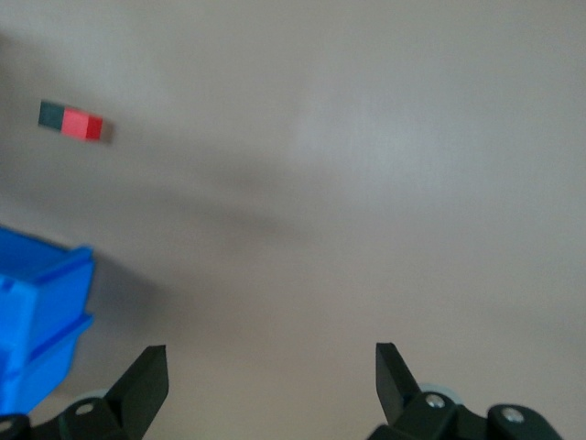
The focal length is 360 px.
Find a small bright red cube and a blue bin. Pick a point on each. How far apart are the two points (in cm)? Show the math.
Small bright red cube: pixel (82, 126), depth ≈ 48.5 cm
Blue bin: pixel (46, 279), depth ≈ 45.5 cm
Gap across the image ≈ 20.8 cm
Depth gap = 48.5 − 45.5 = 3.0 cm
Total distance = √(gap across the image² + depth gap²) = √(20.8² + 3.0²) = 21.0 cm
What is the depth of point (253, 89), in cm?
49.6
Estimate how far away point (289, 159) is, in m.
0.512
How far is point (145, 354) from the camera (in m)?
0.141
